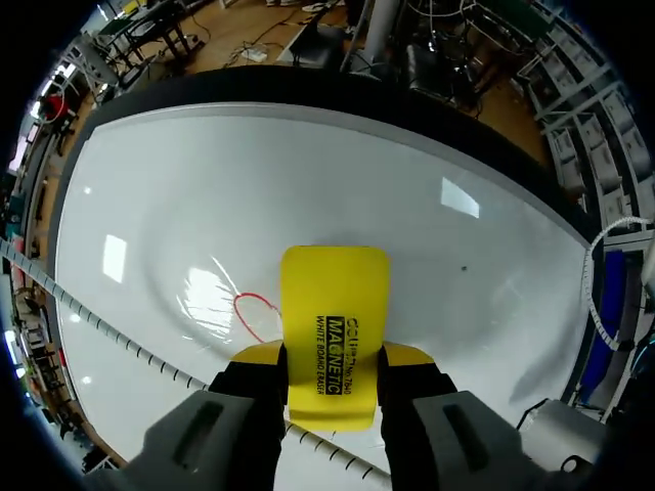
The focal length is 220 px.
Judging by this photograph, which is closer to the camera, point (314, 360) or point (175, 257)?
point (314, 360)

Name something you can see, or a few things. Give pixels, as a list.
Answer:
- spiral-wrapped cable (122, 340)

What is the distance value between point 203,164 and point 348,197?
11.3 centimetres

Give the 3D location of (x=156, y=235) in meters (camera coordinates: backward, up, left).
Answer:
(-0.127, 0.011, 0.138)

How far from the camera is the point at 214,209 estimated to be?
131mm

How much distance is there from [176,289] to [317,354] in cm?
11.5

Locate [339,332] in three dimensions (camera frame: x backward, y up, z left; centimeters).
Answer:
(-8.8, -3.6, -0.3)

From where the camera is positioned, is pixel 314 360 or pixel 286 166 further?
pixel 286 166

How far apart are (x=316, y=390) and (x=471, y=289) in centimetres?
12.9

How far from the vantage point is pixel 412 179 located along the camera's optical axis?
0.462 feet

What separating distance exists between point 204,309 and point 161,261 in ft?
0.17

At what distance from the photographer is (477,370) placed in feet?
0.44

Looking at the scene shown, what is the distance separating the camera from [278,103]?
0.460 ft

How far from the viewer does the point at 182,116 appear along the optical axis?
135 millimetres

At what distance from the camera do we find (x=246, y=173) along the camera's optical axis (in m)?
0.13

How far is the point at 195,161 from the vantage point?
133 mm

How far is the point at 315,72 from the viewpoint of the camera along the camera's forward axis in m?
0.14
